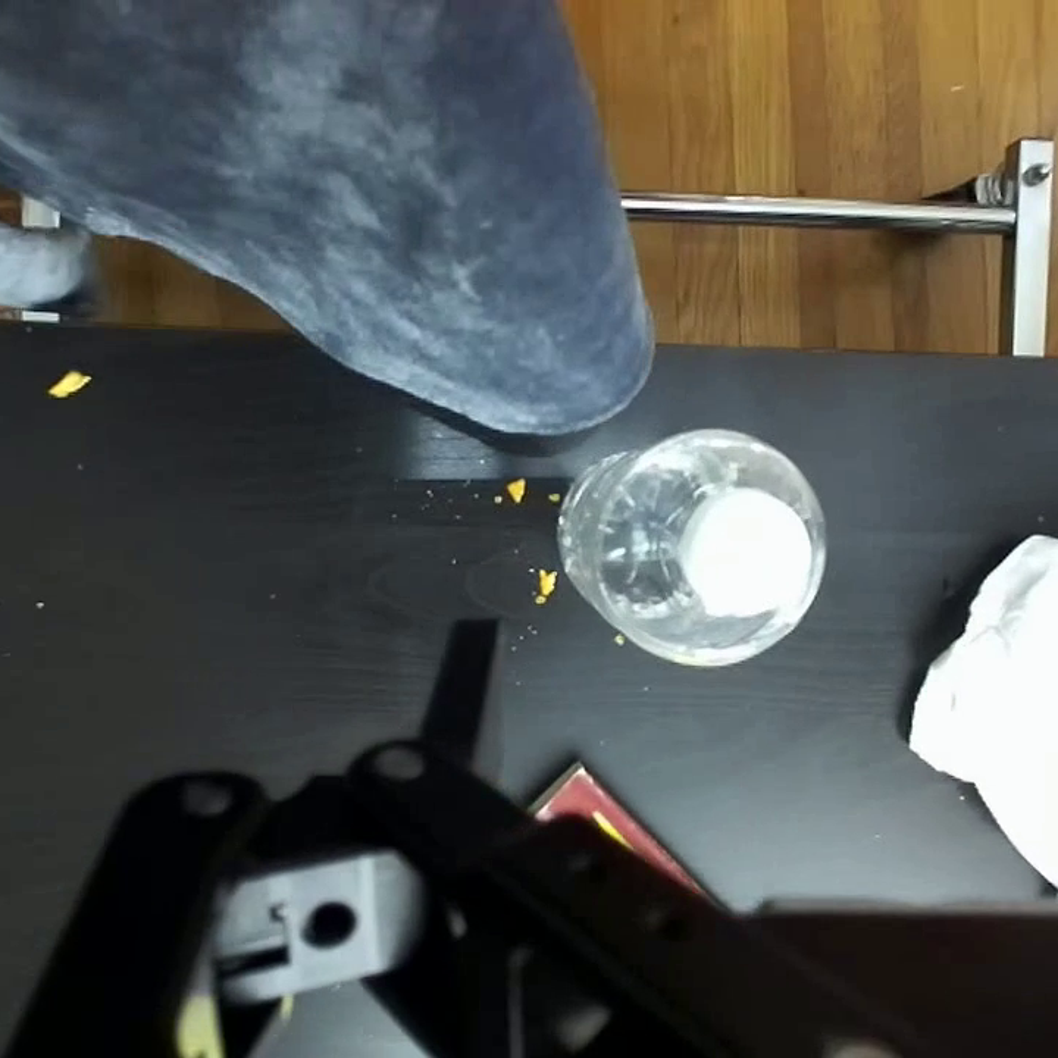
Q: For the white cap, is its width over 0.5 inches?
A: Yes
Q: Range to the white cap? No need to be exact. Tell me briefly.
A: From the lens, the white cap is about 10 inches away.
